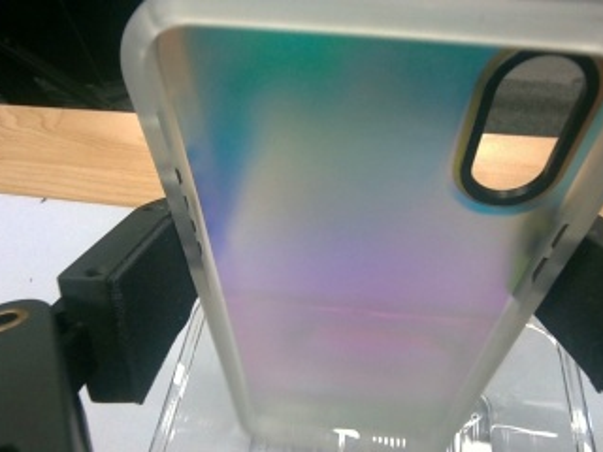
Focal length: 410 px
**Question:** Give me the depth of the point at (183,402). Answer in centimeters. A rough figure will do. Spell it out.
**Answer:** Seventeen centimetres.

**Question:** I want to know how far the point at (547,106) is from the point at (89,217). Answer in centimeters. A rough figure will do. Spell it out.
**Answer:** One hundred thirty-four centimetres.

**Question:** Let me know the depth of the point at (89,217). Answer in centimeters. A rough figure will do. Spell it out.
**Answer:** Twenty-four centimetres.

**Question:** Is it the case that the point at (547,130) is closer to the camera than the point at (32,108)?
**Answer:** No.

